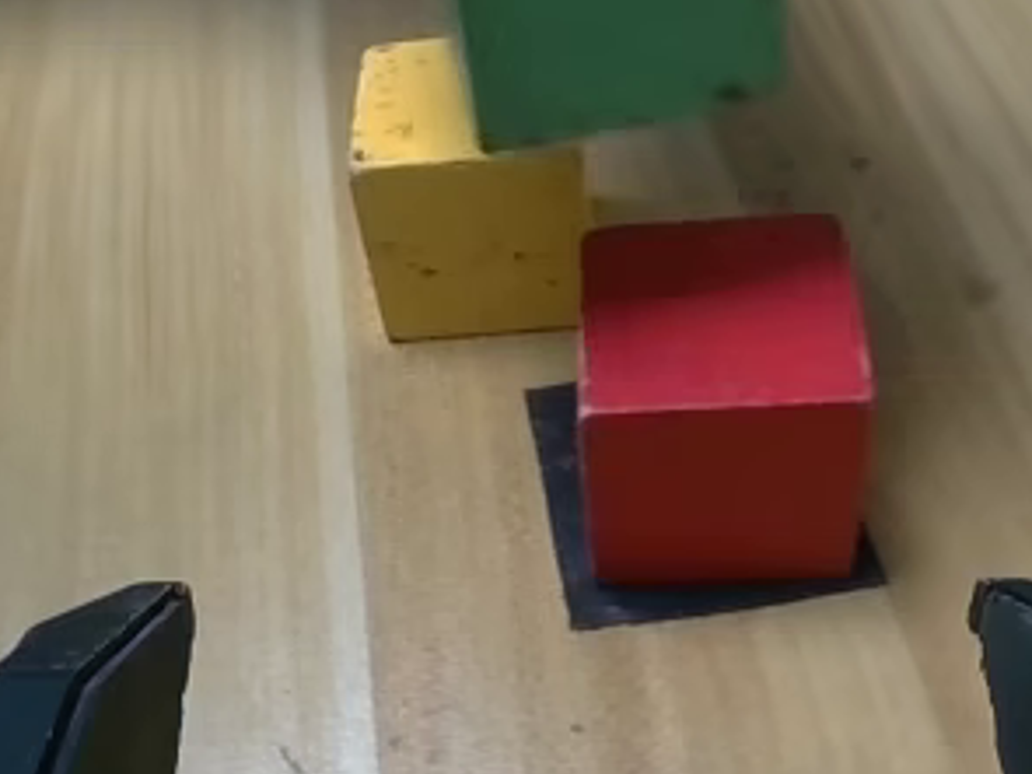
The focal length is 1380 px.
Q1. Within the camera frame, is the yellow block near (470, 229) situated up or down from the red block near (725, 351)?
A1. up

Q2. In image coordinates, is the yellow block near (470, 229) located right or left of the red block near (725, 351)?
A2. left

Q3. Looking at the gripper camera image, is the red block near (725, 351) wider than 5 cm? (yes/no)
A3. No.

